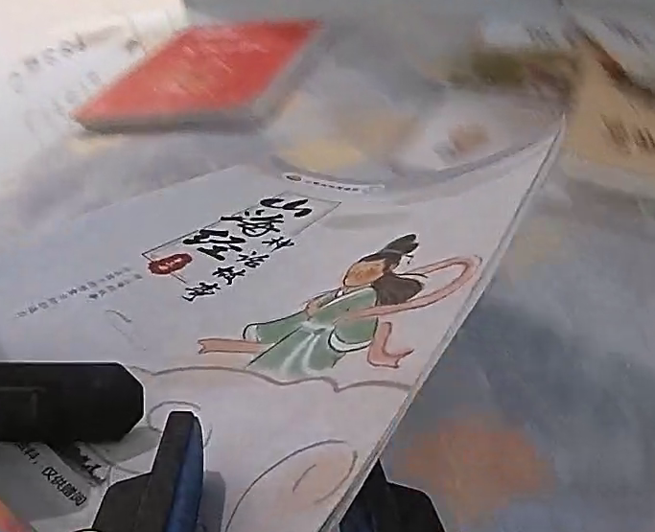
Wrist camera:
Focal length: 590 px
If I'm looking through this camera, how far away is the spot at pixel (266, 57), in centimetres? Estimated at 50.3 centimetres.
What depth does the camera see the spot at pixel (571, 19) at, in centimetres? Roughly 53.0 centimetres.
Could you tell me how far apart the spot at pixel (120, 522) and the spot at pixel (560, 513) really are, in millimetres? The distance is about 171 millimetres.
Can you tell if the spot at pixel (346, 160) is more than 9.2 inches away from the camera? Yes
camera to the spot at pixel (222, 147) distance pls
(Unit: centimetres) 40.6 centimetres.
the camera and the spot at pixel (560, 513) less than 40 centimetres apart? Yes
